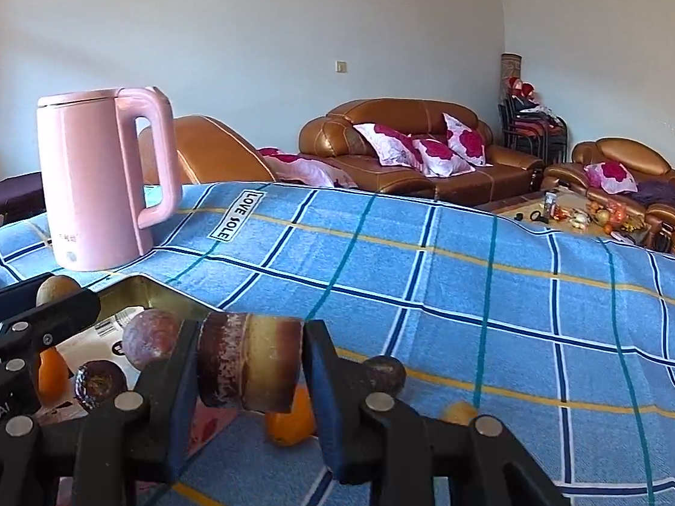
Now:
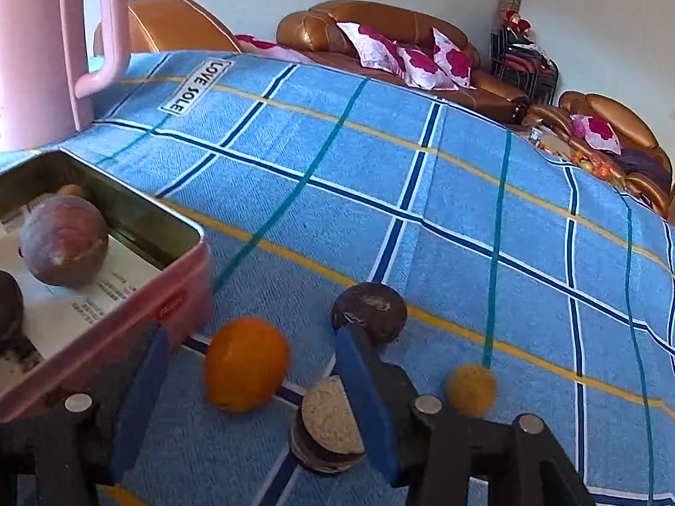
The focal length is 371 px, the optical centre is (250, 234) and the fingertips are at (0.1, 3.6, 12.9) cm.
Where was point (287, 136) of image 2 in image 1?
[313, 254]
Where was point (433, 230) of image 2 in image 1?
[432, 312]
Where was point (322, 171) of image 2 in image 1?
[342, 279]
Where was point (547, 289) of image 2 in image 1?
[532, 340]
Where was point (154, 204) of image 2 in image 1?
[218, 312]
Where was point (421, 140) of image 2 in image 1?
[421, 241]
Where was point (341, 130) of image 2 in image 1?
[355, 243]
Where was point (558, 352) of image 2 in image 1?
[542, 386]
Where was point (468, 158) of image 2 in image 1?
[459, 249]
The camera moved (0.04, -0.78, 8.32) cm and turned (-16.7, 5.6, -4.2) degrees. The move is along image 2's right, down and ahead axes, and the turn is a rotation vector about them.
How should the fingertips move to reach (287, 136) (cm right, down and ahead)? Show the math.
Match in image 1: (313, 254)
Lens distortion: too large to triangulate
Estimated depth ≈ 31.0 cm
Right of the camera ≈ 3.2 cm
Down from the camera ≈ -8.4 cm
From the fingertips = (right, down, depth) − fingertips = (3.2, -8.4, 31.0) − (0.1, 3.6, 12.9) = (3.1, -12.0, 18.1) cm
Between the fingers? no
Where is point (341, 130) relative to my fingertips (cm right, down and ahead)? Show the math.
Match in image 1: (355, 243)
Lens distortion: small
Without the rotation = (355, 243) rotated by (16.7, -5.6, 4.2) degrees = (322, 140)
Parallax in x = 322 − 341 = -19 px
Pixels from centre = 322 − 250 = 72 px
Depth = (focal length × move right − pixels from centre × move ahead) ÷ parallax = (371 × 0.04 − 72 × 8.32) ÷ (-19) = (14.84 − 599.04) ÷ (-19) = -584.2 ÷ (-19) = 30.7 cm
Right of the camera ≈ 7.9 cm
Down from the camera ≈ -9.1 cm
From the fingertips = (right, down, depth) − fingertips = (7.9, -9.1, 30.7) − (0.1, 3.6, 12.9) = (7.8, -12.7, 17.8) cm
Between the fingers? no
